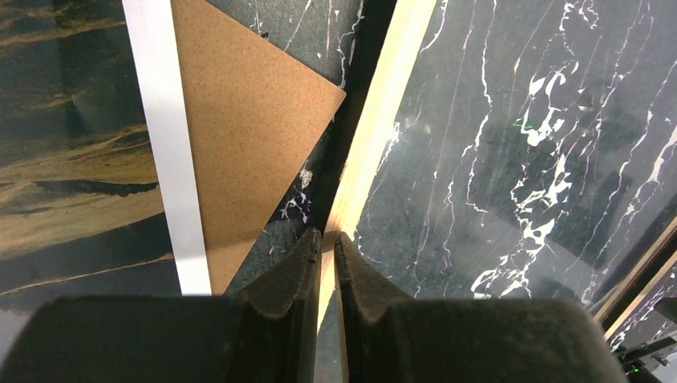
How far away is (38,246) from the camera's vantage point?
0.124 m

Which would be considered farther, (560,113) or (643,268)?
(643,268)

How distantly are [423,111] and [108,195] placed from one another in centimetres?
13.2

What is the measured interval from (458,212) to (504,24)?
0.098 m

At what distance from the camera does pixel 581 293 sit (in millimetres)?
308

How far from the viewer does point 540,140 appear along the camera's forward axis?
7.53 inches

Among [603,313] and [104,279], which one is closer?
[104,279]

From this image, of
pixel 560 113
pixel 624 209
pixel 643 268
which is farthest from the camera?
pixel 643 268

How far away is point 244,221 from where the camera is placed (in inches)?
5.80

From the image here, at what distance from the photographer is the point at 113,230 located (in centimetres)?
13.0

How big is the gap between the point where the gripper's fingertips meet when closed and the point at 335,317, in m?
0.079

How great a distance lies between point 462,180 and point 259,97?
118mm

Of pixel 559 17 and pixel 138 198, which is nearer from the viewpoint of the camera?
pixel 138 198

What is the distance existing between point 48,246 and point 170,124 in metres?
0.065

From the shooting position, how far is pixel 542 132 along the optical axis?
0.620ft

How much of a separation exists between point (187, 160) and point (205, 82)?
0.096 feet

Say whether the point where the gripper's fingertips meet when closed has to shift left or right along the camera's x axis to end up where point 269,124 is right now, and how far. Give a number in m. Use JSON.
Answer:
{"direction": "left", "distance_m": 0.021}

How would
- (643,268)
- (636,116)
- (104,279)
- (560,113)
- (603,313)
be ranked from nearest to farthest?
(104,279) → (560,113) → (636,116) → (643,268) → (603,313)

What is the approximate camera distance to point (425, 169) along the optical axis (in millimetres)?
174

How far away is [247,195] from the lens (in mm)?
142

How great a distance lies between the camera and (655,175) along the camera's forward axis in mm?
250

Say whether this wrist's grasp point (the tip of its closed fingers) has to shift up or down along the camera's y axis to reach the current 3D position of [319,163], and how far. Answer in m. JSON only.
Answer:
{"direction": "up", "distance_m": 0.031}

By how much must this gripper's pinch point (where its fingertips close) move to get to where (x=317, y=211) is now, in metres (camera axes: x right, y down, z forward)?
(-0.005, -0.010, 0.015)

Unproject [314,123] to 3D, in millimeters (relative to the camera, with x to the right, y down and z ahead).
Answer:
(-7, -28, 136)

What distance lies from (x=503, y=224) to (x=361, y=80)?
143 millimetres

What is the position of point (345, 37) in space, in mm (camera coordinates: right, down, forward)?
(5, -59, 128)

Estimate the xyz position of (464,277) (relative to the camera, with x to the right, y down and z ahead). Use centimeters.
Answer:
(8.9, 5.6, 23.2)
